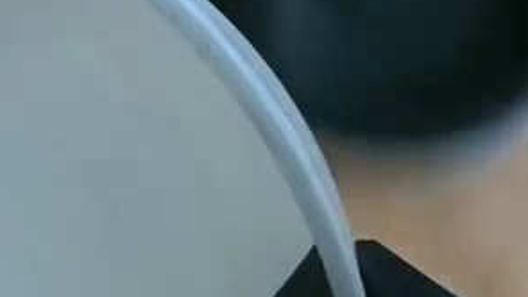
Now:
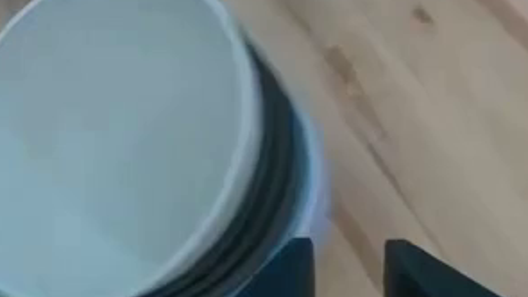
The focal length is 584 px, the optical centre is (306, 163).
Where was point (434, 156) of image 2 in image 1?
out of view
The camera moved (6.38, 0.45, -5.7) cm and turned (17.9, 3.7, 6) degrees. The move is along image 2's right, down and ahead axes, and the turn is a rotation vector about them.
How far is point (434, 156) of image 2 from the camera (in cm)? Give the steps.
Same point in image 1: out of view, so can't triangulate
Depth ≈ 36.8 cm
